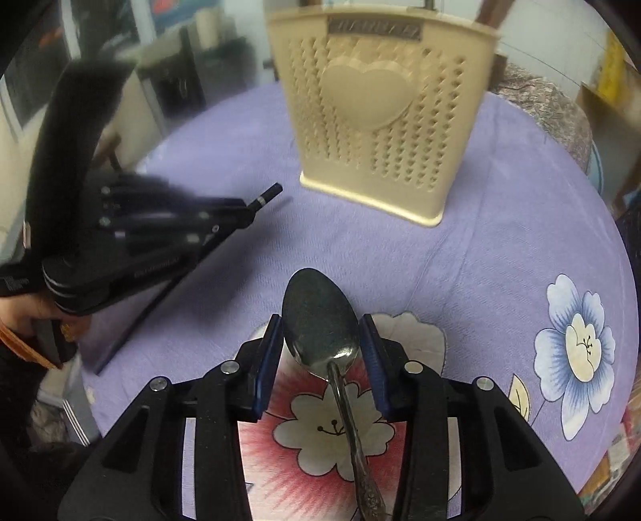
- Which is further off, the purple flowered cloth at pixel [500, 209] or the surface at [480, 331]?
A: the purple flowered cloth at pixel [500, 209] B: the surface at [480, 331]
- A: the purple flowered cloth at pixel [500, 209]
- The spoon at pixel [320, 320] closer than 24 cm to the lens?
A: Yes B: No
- A: Yes
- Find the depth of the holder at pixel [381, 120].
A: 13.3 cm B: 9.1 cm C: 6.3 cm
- A: 13.3 cm
